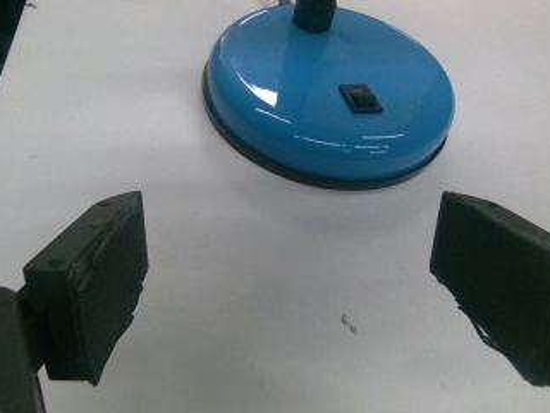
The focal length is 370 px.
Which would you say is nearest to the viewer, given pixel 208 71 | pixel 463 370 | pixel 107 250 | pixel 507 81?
pixel 107 250

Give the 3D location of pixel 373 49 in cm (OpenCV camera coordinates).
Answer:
(5.6, -9.0, 21.7)

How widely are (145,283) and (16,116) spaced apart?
0.119m

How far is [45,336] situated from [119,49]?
0.212 meters

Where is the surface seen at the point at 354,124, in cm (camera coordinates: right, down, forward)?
(3.7, -3.8, 17.7)

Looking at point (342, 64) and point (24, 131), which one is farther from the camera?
point (342, 64)

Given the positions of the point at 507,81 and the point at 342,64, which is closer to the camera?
the point at 342,64

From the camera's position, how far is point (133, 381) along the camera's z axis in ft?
0.397

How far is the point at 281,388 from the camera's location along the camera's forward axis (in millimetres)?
127

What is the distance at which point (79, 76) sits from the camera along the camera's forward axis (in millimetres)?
207

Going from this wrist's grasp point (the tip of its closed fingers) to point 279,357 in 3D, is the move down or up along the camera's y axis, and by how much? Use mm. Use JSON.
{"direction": "down", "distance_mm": 52}

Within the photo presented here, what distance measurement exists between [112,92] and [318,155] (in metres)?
0.121

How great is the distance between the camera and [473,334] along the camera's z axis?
150mm

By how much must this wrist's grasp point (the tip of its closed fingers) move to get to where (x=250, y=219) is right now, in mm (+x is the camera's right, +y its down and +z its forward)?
(-14, 4, 54)

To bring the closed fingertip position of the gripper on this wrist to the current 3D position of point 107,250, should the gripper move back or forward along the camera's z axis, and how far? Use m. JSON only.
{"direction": "back", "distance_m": 0.039}

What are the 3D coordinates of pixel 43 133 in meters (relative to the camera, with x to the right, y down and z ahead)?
(-0.115, -0.036, 0.178)

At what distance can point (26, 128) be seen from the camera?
0.178 metres

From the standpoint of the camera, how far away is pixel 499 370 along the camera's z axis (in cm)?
14.3

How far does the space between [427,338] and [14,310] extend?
0.138m

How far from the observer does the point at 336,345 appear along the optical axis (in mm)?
139

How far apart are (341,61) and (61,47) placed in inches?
6.65

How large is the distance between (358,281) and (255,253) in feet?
0.144

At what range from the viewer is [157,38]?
23.8 centimetres

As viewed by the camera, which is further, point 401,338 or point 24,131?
point 24,131

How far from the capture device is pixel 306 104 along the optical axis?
0.595ft

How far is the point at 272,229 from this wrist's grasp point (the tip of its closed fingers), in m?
0.054

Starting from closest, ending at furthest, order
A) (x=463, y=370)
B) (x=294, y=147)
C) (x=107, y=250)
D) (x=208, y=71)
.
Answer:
(x=107, y=250), (x=463, y=370), (x=294, y=147), (x=208, y=71)
